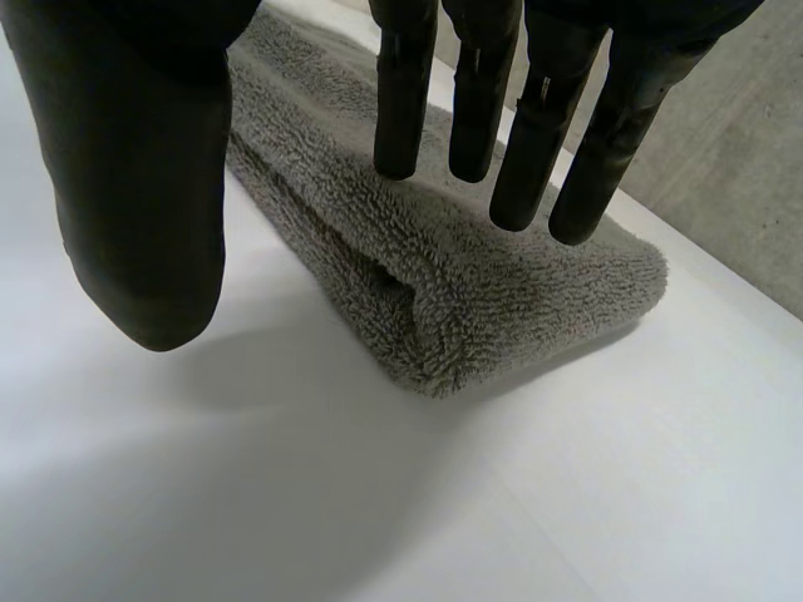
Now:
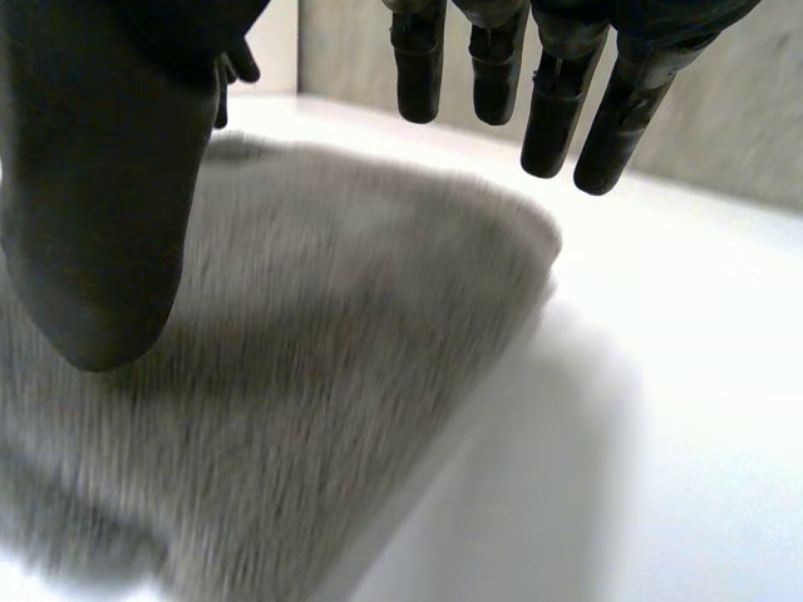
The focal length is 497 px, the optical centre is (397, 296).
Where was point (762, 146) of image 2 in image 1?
[775, 230]
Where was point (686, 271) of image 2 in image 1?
[664, 306]
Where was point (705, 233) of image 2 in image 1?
[693, 285]
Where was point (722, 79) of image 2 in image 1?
[767, 156]
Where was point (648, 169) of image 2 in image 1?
[667, 213]
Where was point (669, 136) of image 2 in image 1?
[699, 190]
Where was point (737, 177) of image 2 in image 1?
[741, 250]
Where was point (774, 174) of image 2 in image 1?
[774, 260]
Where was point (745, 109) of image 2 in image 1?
[776, 192]
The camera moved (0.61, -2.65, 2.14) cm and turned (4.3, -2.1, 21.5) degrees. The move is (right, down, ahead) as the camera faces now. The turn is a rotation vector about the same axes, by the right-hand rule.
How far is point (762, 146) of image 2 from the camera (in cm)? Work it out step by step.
Match in image 1: (775, 230)
Lens distortion: small
Corrected for the turn = (775, 230) rotated by (-4.3, 2.1, -21.5) degrees = (752, 127)
Disparity in y = 127 - 146 = -19 px
Pixels from centre = 127 - 296 = -169 px
Depth = (focal length × move down - pixels from centre × move ahead) / disparity = (497 × (-2.65) - (-169) × 2.14) / (-19) = (-1317.05 - (-361.66)) / (-19) = -955.39 / (-19) = 50.3 cm
